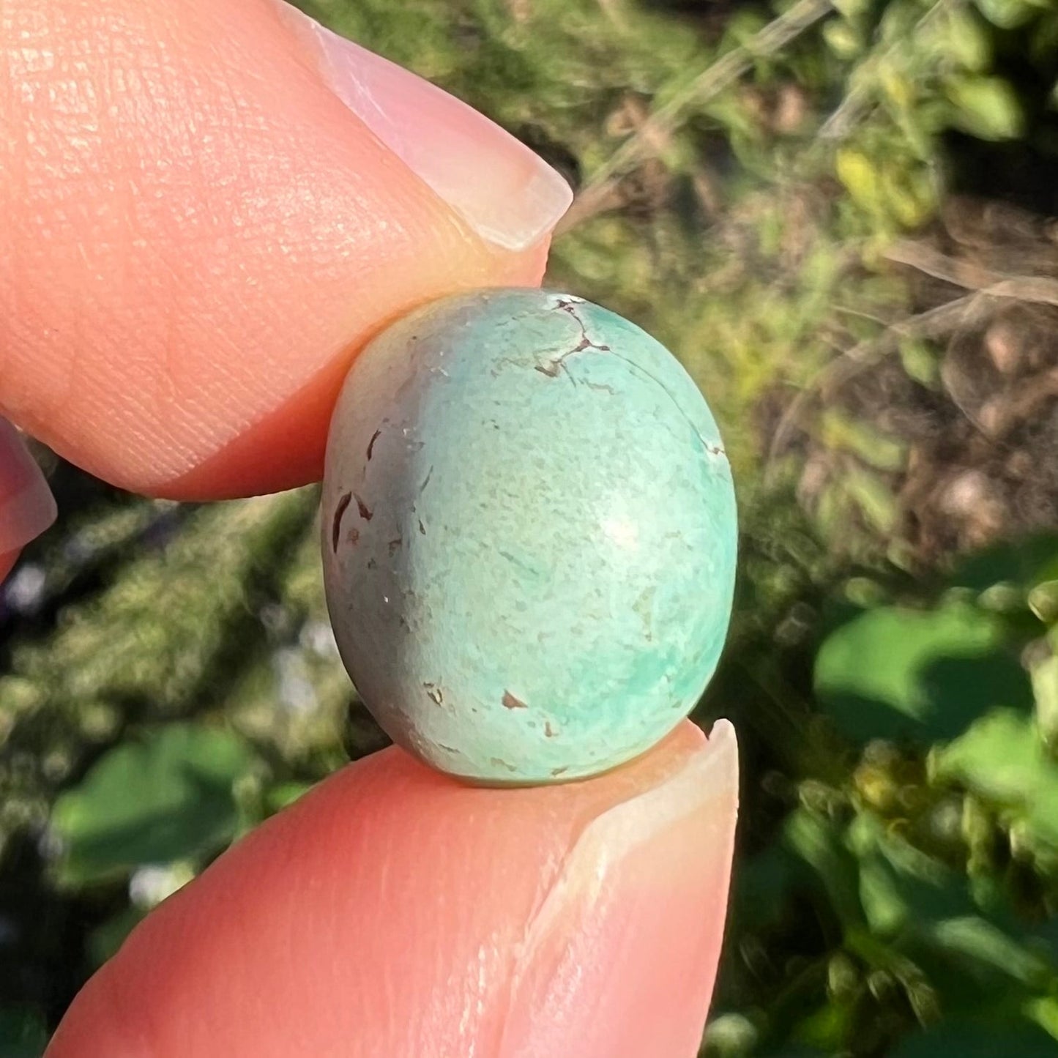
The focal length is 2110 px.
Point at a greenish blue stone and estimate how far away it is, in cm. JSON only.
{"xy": [526, 535], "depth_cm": 6.7}
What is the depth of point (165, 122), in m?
0.074
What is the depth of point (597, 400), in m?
0.068
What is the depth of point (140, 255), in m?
0.076
